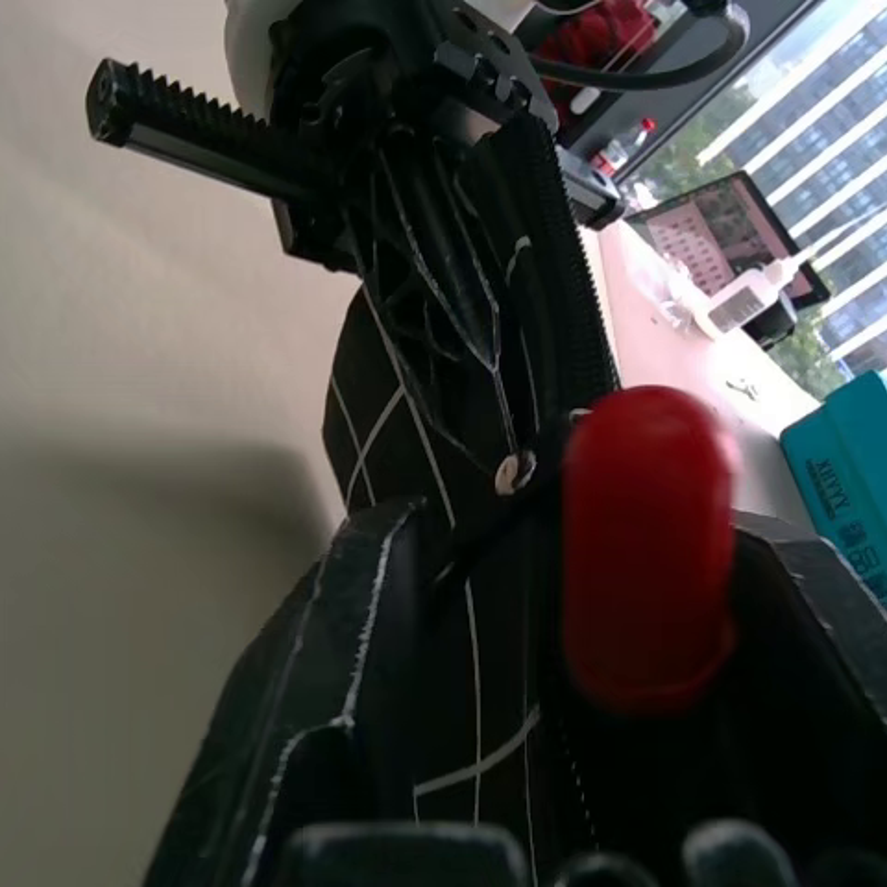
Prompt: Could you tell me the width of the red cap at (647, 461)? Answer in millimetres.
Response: 16 millimetres

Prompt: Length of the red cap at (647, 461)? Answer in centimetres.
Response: 3.3 centimetres

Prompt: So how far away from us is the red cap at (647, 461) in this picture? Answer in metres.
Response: 0.068 metres

